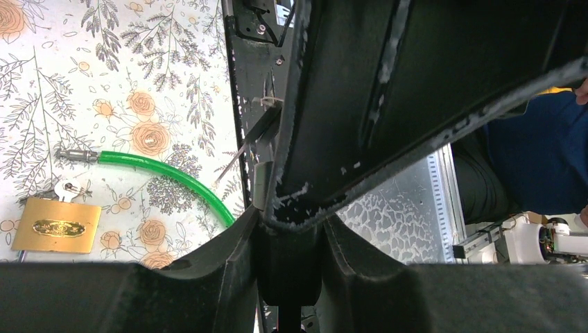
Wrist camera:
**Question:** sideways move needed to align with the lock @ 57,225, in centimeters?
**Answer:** left by 21.2 cm

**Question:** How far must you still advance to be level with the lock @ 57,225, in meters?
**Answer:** 0.050 m

